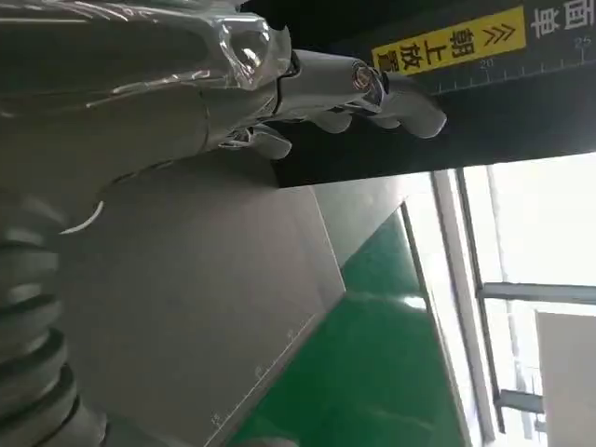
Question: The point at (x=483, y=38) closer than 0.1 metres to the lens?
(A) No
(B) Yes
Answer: (A)

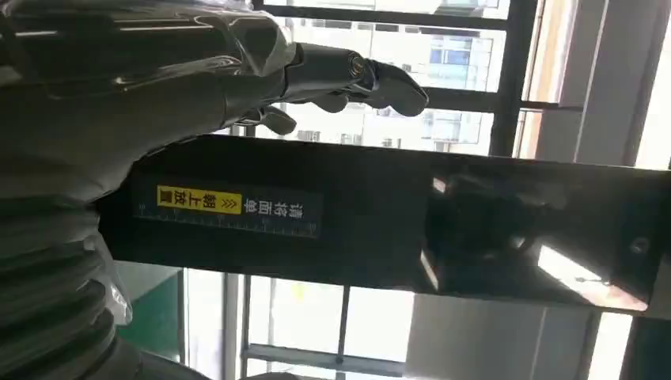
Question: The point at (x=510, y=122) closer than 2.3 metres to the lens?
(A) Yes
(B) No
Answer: (A)

